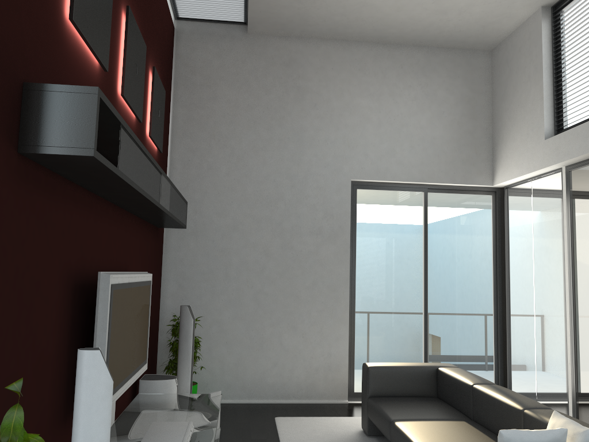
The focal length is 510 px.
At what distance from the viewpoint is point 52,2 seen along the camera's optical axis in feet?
7.92

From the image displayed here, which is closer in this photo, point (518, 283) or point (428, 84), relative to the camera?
point (518, 283)

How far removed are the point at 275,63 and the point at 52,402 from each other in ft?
16.0

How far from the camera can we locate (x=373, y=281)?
636 centimetres

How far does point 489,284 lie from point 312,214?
2459 millimetres

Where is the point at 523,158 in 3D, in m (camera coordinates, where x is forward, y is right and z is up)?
(5.84, 2.63, 0.71)

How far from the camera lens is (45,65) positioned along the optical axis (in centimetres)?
236

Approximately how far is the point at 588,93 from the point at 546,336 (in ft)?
8.47

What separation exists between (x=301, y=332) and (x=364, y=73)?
334 centimetres

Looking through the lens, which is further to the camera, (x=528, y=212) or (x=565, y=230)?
(x=528, y=212)

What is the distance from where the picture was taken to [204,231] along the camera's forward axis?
6.11 meters

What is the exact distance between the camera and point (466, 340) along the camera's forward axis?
6435mm

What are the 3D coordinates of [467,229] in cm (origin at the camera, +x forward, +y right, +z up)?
(658, 224, -11)

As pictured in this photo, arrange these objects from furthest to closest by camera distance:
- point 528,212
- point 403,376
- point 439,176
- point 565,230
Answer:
1. point 439,176
2. point 528,212
3. point 565,230
4. point 403,376

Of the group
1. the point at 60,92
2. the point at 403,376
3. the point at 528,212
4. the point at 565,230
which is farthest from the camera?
the point at 528,212

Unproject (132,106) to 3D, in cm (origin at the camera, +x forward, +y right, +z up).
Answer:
(391, -125, 88)

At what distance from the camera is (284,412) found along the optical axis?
5596 mm

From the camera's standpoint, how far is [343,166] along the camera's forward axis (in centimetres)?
636

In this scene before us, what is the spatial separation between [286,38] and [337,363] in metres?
4.07

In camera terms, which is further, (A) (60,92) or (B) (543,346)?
(B) (543,346)

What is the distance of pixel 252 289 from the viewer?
6097 mm

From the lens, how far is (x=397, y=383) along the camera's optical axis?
4838 mm

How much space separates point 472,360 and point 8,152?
19.3 feet
